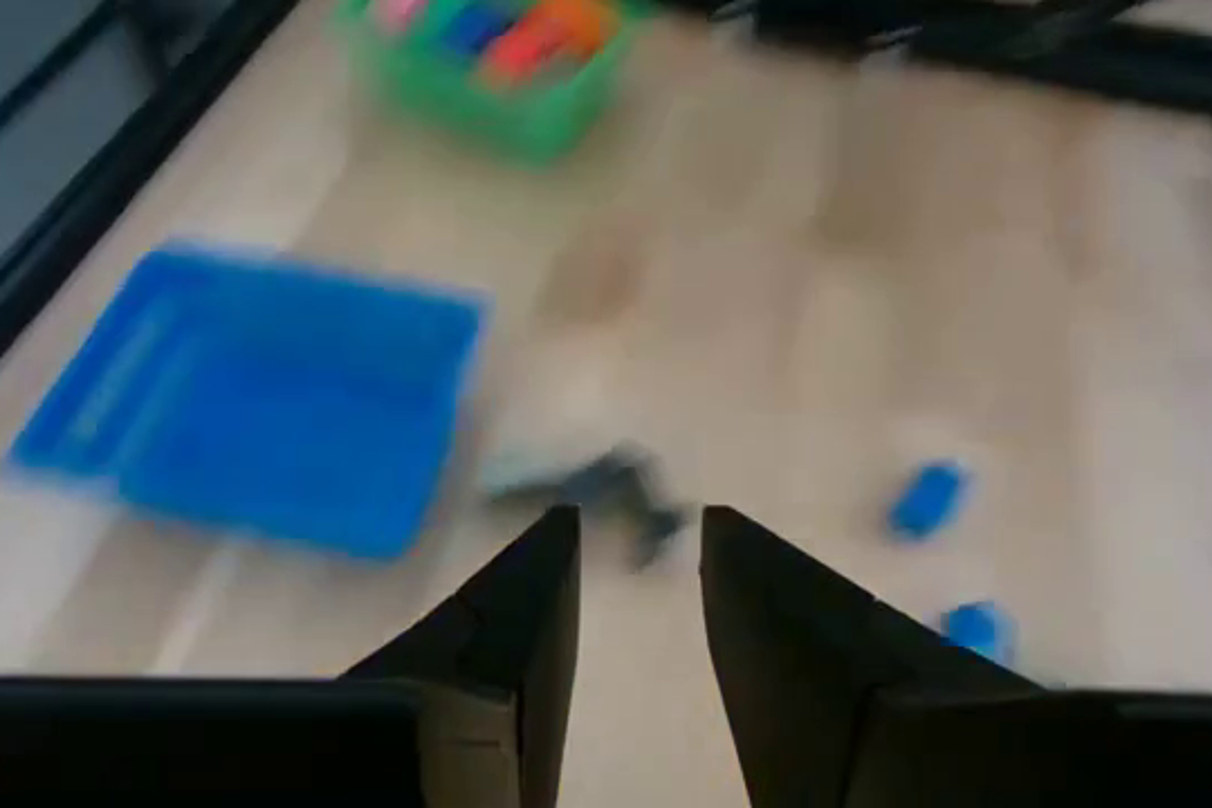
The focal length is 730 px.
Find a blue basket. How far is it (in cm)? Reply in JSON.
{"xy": [252, 405], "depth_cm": 34.0}
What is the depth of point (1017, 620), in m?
0.307
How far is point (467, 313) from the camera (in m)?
0.307
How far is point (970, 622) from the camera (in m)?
0.291
